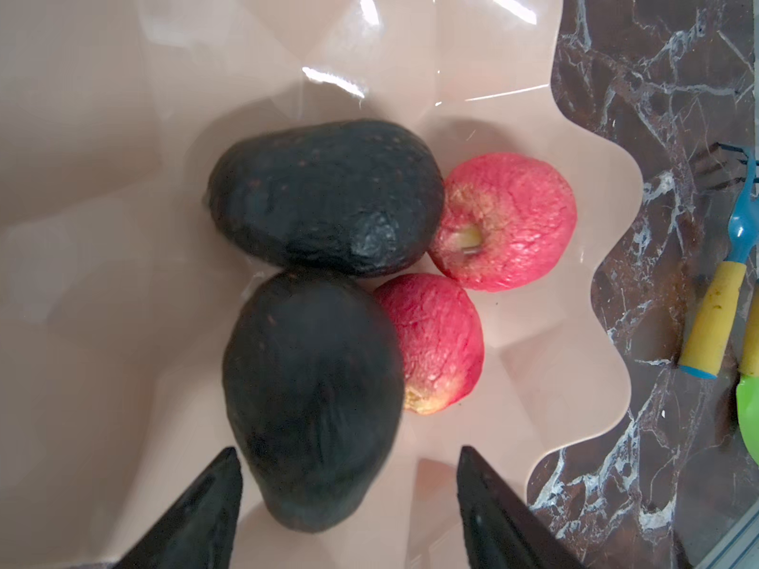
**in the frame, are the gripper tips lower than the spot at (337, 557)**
No

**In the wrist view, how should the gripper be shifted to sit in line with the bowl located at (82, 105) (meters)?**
Left: 0.069 meters, up: 0.089 meters

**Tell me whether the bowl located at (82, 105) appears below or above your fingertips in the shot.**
Above

